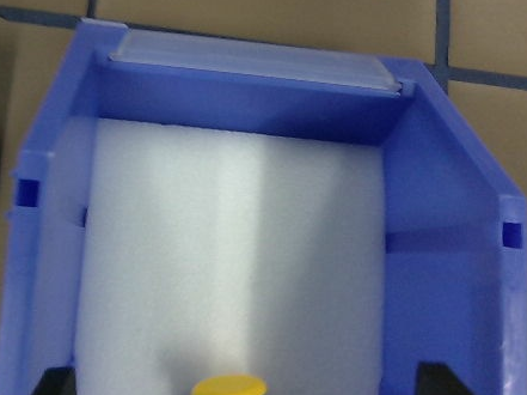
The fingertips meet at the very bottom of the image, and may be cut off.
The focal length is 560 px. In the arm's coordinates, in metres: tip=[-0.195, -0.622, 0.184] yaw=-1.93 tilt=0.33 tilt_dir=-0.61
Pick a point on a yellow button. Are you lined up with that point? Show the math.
Yellow button: pixel (230, 393)
Spot straight below the gripper: (202, 338)
Error right in the picture ~ 0.011 m
Error up in the picture ~ -0.025 m
Picture right, in the arm's axes = (cos(yaw), sin(yaw)) = (cos(-1.93), sin(-1.93)) = (-0.352, -0.936)
Picture up, in the arm's axes = (-sin(yaw), cos(yaw)) = (0.936, -0.352)
Move = error right * picture right + error up * picture up = 0.011 * (-0.352, -0.936) + (-0.025) * (0.936, -0.352) = (-0.027, -0.001) m
Target = tip + move = (-0.195, -0.622) + (-0.027, -0.001) = (-0.222, -0.623) m
Distance to move = sqrt((-0.027)**2 + (-0.001)**2) = 0.027 m
Lined up (within 0.02 m)? 0.027 >= 0.02, so no
